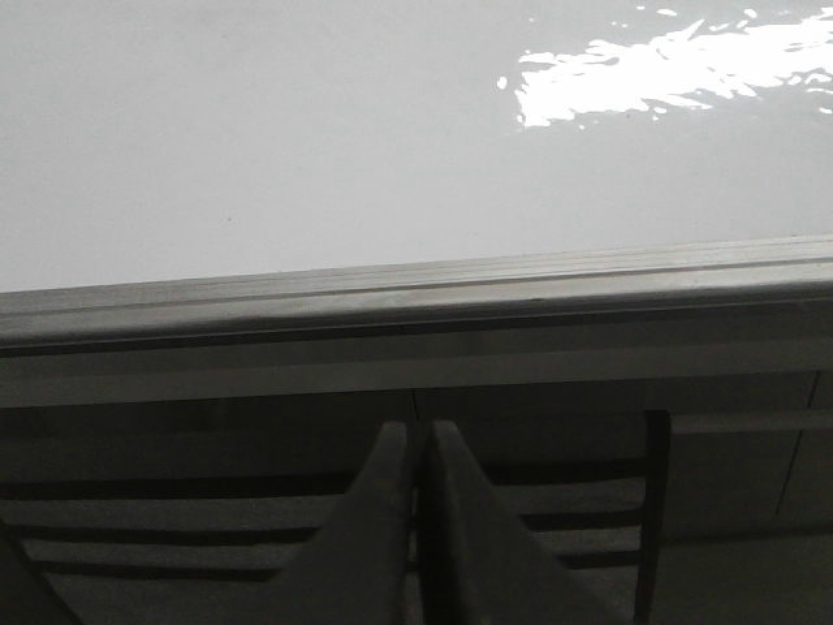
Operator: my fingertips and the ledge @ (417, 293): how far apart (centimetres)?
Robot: ~13.0 centimetres
